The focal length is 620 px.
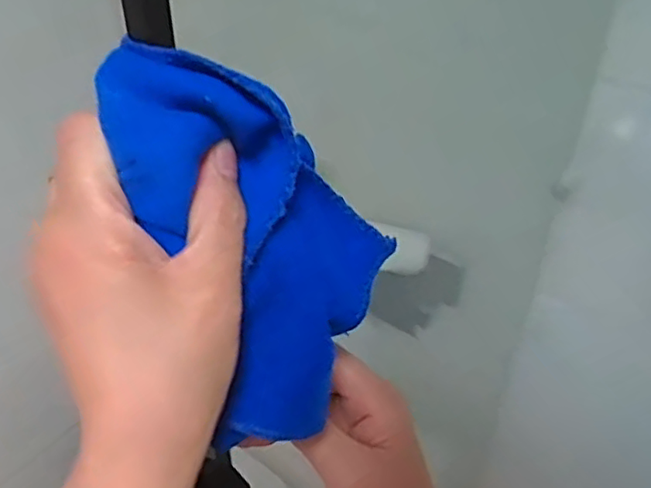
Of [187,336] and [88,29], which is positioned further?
[88,29]

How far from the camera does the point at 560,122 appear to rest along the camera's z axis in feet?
2.196

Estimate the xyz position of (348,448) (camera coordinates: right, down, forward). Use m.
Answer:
(0.011, 0.097, 0.297)

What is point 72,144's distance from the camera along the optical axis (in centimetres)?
19.6

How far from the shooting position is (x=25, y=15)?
0.826 metres

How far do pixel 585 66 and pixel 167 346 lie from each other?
557mm

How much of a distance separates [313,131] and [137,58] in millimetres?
691

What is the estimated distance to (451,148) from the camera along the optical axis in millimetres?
784

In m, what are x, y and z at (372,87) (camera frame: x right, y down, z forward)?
(0.060, -0.199, 0.795)

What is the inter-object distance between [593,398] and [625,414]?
0.040 metres

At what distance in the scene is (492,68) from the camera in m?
0.674

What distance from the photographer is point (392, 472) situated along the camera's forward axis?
29.9 centimetres

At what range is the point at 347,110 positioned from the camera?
832 mm

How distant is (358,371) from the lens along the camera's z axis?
1.010 feet

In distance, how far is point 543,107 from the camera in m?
0.668

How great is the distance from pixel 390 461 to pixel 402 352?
639 millimetres

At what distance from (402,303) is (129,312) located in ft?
2.424

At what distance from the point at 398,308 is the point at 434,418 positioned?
17.2 centimetres

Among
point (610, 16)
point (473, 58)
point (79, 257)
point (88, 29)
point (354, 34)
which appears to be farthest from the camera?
point (88, 29)

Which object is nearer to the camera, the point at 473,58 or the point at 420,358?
the point at 473,58

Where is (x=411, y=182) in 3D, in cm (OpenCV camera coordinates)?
(11.6, -8.3, 84.4)

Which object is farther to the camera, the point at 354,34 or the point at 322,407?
the point at 354,34

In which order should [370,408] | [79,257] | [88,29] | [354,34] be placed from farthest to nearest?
[88,29], [354,34], [370,408], [79,257]
